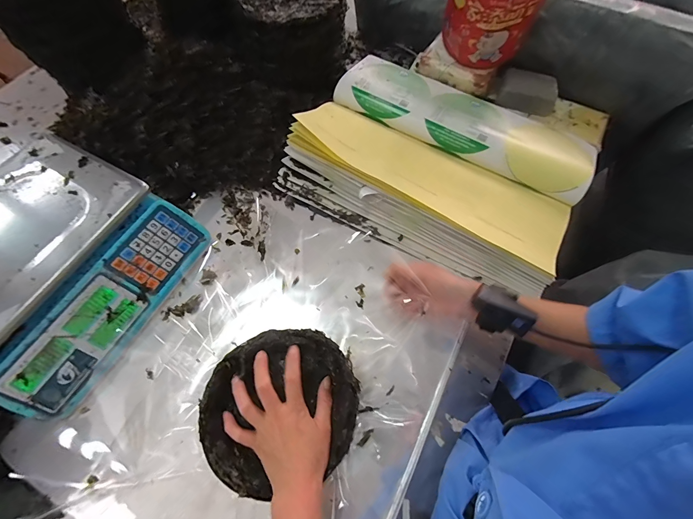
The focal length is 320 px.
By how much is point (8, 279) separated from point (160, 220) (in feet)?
0.632

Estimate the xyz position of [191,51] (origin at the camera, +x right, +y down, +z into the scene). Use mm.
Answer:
(-289, -387, 588)

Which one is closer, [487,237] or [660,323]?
[660,323]

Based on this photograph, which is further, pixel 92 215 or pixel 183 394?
pixel 92 215

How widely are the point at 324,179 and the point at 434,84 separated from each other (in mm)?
320

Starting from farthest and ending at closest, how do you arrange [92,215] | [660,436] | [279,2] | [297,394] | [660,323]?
[279,2], [92,215], [297,394], [660,323], [660,436]

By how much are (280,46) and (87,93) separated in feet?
1.261

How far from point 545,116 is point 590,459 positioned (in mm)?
645

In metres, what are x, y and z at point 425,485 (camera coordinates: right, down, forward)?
(0.106, 0.303, 0.424)

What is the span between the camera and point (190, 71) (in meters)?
0.592

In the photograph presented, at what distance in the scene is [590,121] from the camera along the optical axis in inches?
25.02

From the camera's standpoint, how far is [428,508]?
415mm

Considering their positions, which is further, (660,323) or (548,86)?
(548,86)

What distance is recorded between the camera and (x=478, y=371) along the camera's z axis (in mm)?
474

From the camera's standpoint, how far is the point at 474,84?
63.1 centimetres

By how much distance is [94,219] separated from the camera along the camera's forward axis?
0.447 meters

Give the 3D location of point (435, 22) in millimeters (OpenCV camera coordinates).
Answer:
(198, -524, 699)

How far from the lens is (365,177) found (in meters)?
0.521

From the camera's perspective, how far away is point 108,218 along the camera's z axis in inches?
17.71

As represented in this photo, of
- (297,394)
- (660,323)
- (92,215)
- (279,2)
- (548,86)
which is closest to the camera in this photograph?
(660,323)

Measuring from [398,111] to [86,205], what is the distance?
21.19 inches

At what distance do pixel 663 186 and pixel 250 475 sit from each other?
0.874 m

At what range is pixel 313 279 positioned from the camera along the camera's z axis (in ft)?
1.703
